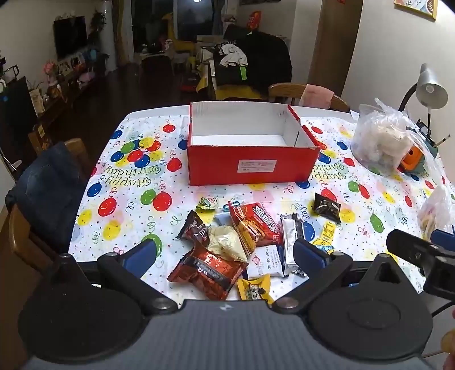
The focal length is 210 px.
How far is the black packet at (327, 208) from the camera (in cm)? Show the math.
Actual span ≈ 4.2 cm
Edge pixels: (323, 217), (332, 199)
Span in the image = √((332 - 323)² + (217 - 199)²) = 20 px
Depth = focal length · actual span / span in the image = 210 · 4.2 / 20 = 44.1 cm
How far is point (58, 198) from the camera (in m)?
0.496
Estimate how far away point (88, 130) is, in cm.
193.1
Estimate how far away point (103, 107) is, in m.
2.343
